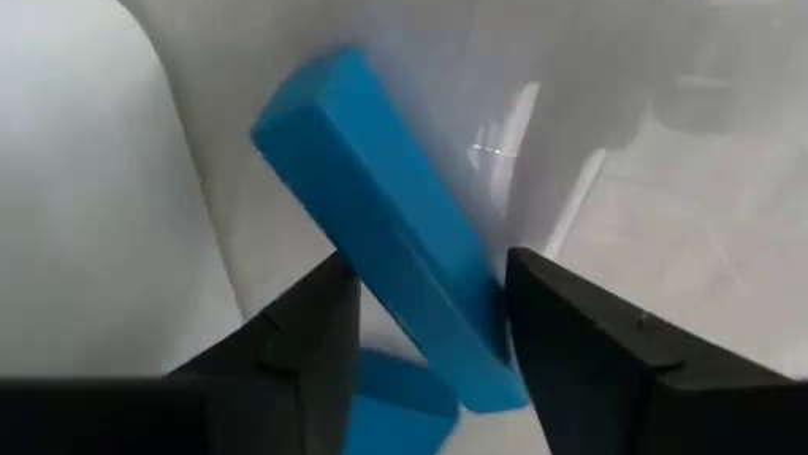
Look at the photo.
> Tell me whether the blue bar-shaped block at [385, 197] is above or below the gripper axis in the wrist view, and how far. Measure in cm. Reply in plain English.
Around 2.5 centimeters up, I think.
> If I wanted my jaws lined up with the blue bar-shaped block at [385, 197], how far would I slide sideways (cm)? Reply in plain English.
0.9 centimeters to the left, more or less.
